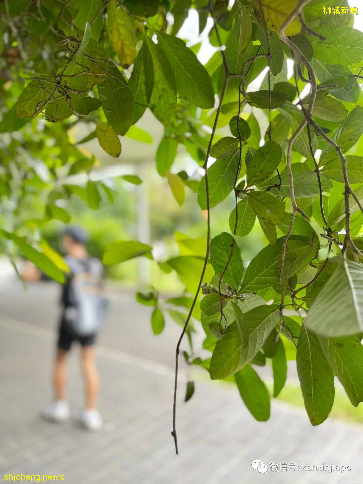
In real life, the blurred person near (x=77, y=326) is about 145 cm long.
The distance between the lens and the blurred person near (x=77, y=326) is 479 cm.
